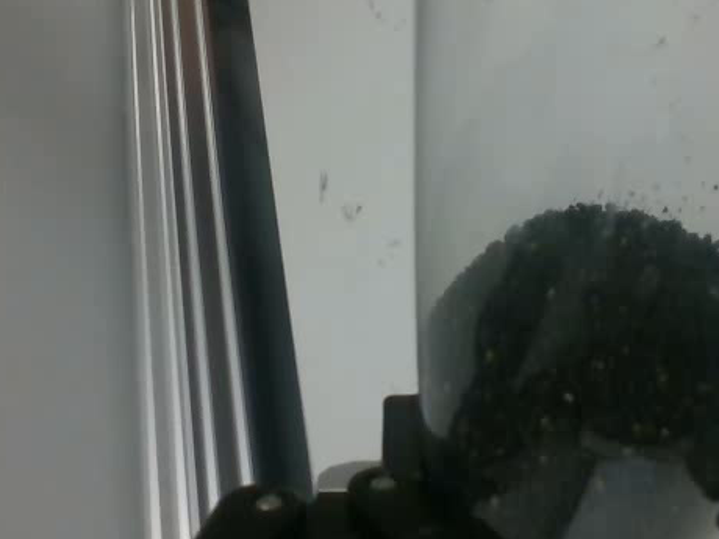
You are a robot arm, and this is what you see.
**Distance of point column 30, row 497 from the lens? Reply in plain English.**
Relative to the camera, point column 30, row 497 sits at a depth of 58.7 cm.

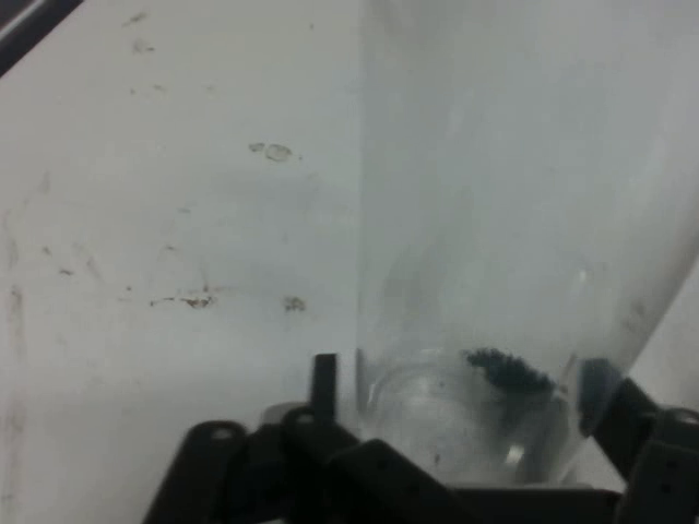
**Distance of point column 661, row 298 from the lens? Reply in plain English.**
Relative to the camera, point column 661, row 298 sits at a depth of 26.5 cm.

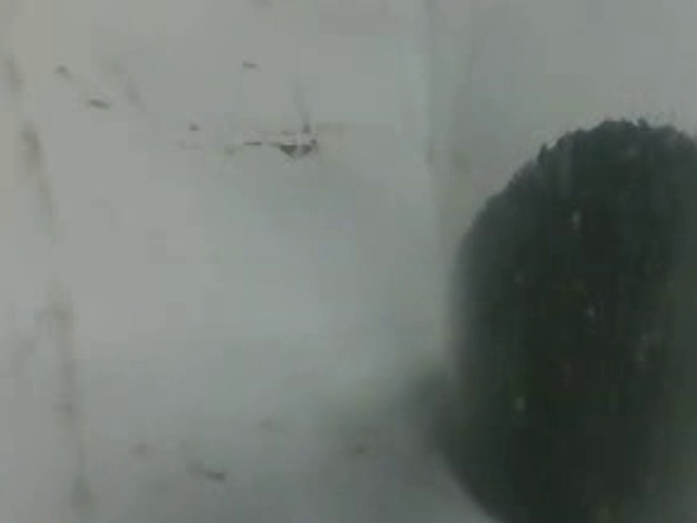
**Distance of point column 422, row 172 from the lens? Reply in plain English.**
Relative to the camera, point column 422, row 172 sits at a depth of 34.7 cm.

